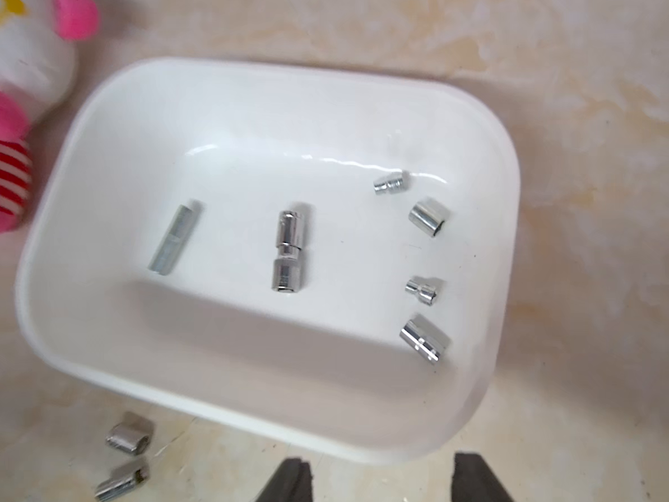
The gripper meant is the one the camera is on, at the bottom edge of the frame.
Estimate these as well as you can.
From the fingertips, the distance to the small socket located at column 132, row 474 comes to twenty-one centimetres.
